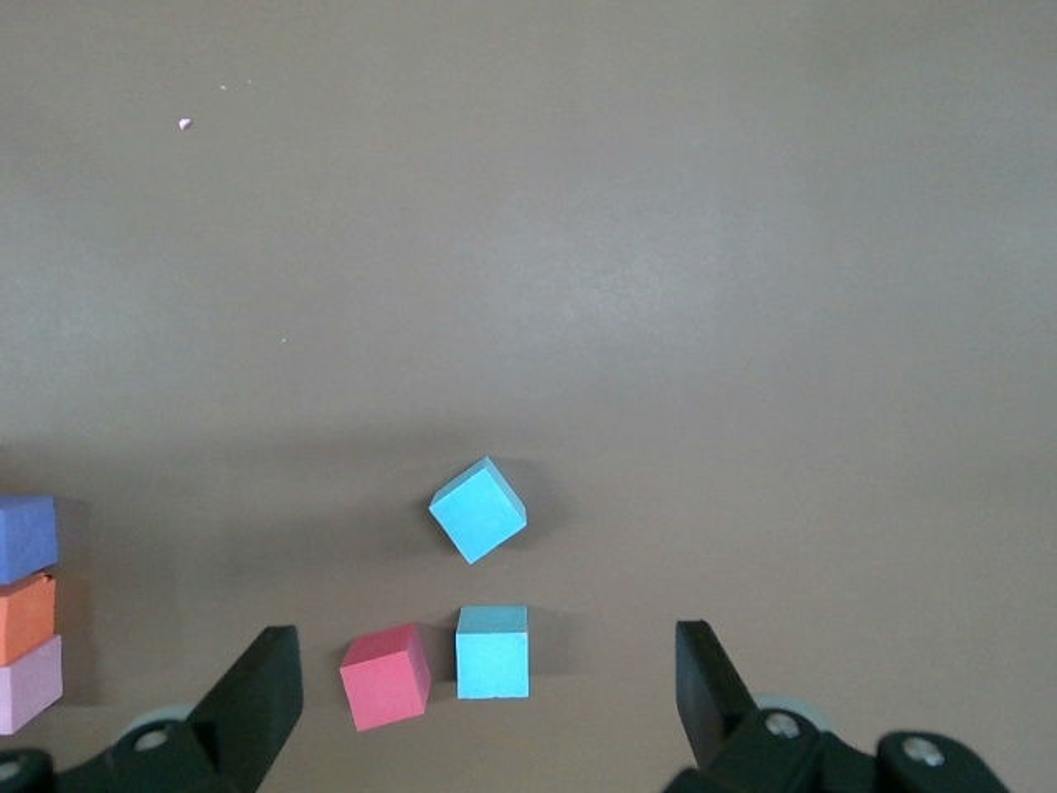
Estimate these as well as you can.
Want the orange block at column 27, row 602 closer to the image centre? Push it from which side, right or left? left
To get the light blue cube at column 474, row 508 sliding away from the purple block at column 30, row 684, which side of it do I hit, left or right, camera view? left
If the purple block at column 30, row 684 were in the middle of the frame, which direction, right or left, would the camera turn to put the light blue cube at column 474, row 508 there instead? right
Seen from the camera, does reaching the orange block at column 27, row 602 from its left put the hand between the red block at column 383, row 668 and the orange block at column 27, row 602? no
